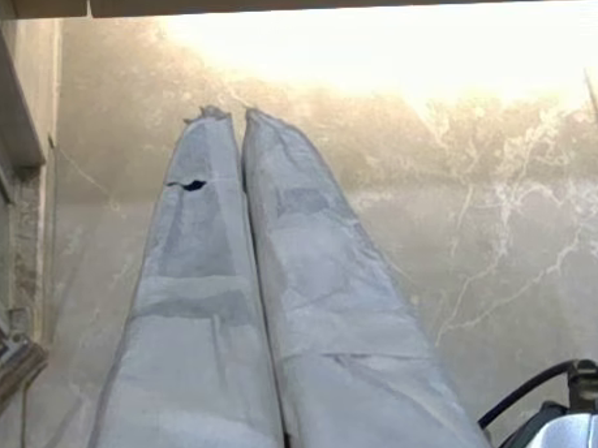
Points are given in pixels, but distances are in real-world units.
Input: How far is pixel (87, 99) from pixel (571, 123)? Answer in a sentence.
Output: Taking depth into account, pixel (87, 99) and pixel (571, 123) are 46.3 centimetres apart.
Input: Give me the range from the camera to pixel (190, 77). Answer in a sentence.
Output: The z-distance from the camera to pixel (190, 77) is 83.0 centimetres.
Input: Next, the distance between pixel (190, 77) and pixel (107, 160). Answer in a sentence.
Output: Between pixel (190, 77) and pixel (107, 160), the distance is 12.3 centimetres.
Input: What is the distance between the camera and pixel (74, 112)? Answer in a sentence.
Output: The z-distance from the camera to pixel (74, 112) is 79.9 centimetres.
